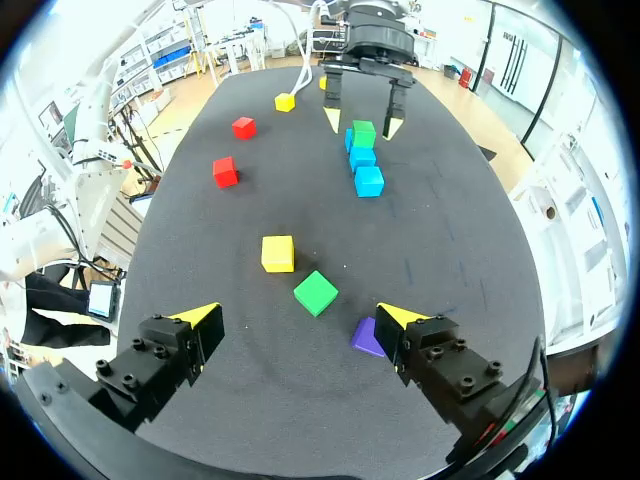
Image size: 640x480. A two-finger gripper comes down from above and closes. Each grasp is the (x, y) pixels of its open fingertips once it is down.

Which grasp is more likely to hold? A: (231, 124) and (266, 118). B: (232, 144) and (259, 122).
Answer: B

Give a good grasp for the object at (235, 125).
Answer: [[226, 135], [264, 129]]

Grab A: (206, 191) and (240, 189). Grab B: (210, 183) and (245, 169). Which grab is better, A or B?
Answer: B

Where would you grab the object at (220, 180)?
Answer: [[211, 180], [244, 171]]

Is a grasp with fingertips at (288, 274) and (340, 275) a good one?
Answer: No

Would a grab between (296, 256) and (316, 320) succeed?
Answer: No

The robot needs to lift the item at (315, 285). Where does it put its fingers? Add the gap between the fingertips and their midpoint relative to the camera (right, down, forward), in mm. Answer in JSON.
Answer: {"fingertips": [[296, 314], [334, 279]], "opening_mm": 53, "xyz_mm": [9, 65, 207]}

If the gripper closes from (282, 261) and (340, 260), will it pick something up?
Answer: No

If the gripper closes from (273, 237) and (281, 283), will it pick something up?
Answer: Yes

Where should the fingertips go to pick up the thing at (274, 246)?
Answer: [[257, 258], [304, 257]]

